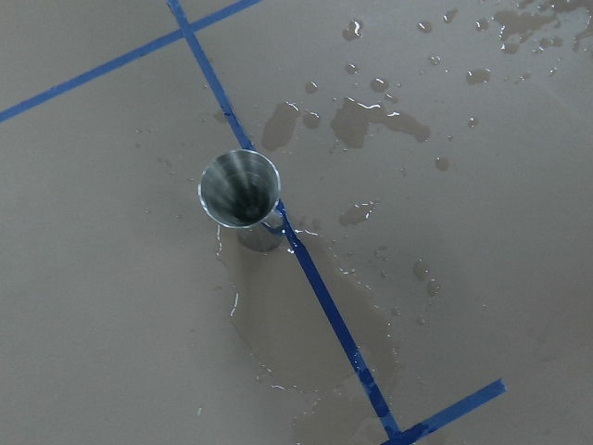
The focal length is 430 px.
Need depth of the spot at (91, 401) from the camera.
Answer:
34.1 centimeters
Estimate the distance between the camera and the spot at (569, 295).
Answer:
34.4 centimeters
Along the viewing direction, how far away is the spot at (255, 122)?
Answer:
38.4 centimeters
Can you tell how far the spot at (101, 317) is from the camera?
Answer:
35.4 centimeters
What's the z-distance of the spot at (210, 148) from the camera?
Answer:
38.0 centimeters
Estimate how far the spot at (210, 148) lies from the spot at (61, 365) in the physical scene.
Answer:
21.7 centimeters
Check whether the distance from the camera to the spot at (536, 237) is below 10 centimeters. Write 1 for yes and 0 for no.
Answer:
0
